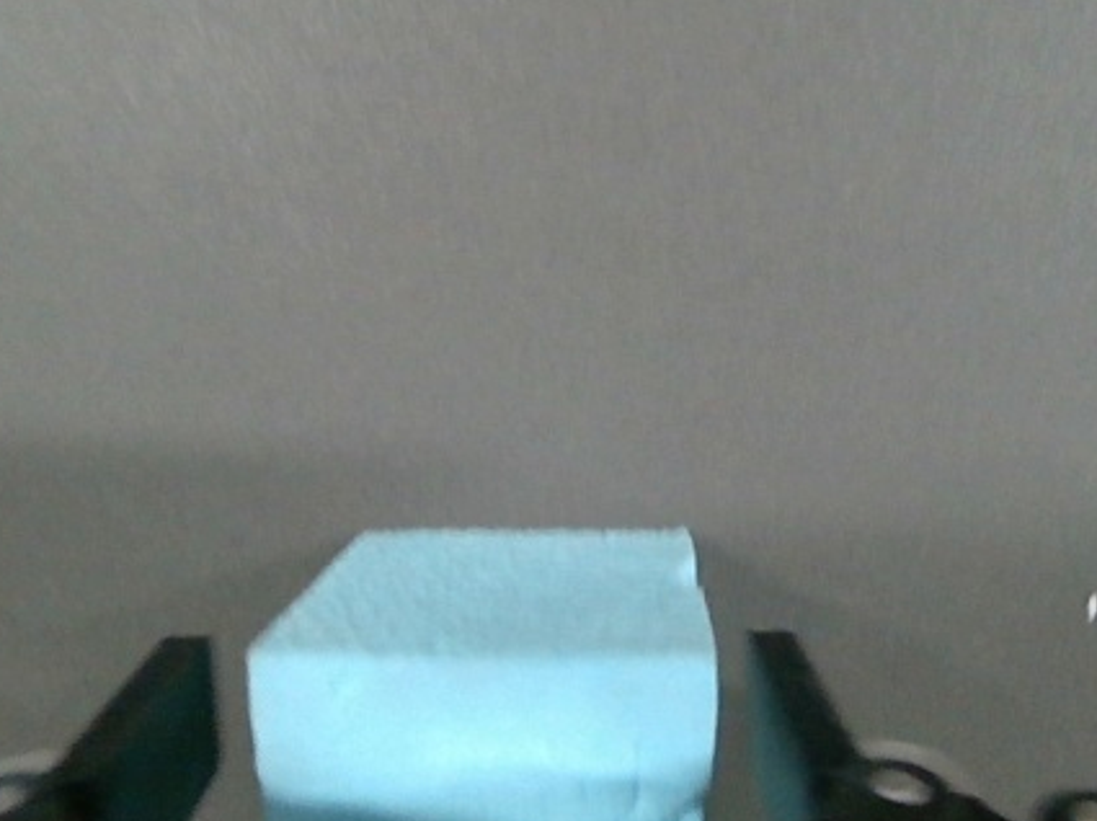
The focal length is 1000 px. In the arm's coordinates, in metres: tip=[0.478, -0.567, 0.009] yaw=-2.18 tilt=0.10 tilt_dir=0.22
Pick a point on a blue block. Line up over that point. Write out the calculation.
Blue block: at (483, 706)
Where the gripper would land: (484, 707)
Error right in the image ≈ 0.006 m
Error up in the image ≈ 0.015 m
Image right, in the arm's axes = (cos(yaw), sin(yaw)) = (cos(-2.18), sin(-2.18)) = (-0.572, -0.820)
Image up, in the arm's axes = (-sin(yaw), cos(yaw)) = (0.820, -0.572)
Move = error right × image right + error up × image up = 0.006 × (-0.572, -0.820) + 0.015 × (0.820, -0.572) = (0.009, -0.013) m
Goal = tip + move = (0.478, -0.567) + (0.009, -0.013) = (0.487, -0.580) m
Distance to move = √(0.009² + (-0.013)²) = 0.016 m
Lined up before the move (within 0.02 m)? 0.016 < 0.02, so yes
